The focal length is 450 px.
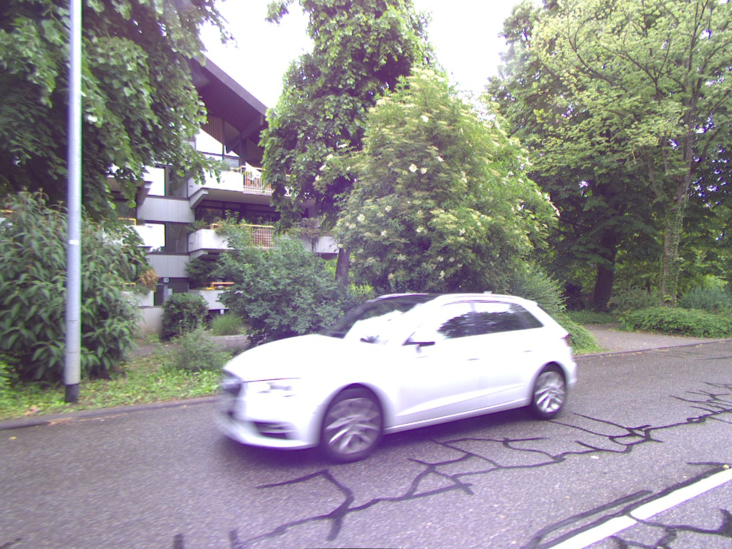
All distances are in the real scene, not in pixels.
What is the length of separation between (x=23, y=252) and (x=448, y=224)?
6548 millimetres

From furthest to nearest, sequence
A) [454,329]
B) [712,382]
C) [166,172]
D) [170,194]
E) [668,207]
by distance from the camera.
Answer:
[166,172], [170,194], [668,207], [712,382], [454,329]

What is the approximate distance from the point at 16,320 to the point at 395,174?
6.32 meters

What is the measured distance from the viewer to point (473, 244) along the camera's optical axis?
8627mm

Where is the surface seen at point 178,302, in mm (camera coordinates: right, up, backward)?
(-4521, -641, -10776)

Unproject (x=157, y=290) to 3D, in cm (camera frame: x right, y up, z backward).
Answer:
(-1063, -79, -2270)

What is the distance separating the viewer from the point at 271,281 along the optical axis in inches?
331

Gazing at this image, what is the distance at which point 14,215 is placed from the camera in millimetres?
6384

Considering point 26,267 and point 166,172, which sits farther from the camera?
point 166,172

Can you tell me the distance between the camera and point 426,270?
28.4 feet

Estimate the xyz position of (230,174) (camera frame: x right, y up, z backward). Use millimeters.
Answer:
(-6501, 4591, -21574)

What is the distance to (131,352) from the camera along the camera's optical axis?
8.63 meters

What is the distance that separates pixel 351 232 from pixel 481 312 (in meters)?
4.54

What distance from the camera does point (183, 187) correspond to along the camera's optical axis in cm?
2436

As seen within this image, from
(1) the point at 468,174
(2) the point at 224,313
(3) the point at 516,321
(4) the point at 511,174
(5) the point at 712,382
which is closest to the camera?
(3) the point at 516,321

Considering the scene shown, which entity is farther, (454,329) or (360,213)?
(360,213)

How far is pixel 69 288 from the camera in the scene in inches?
228

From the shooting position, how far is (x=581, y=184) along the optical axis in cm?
2510

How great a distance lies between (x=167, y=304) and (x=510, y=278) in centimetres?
830

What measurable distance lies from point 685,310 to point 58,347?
18426 mm

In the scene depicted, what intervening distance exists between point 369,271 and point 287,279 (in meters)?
1.68

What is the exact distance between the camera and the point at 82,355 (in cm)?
649

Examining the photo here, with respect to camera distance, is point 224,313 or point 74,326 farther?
point 224,313
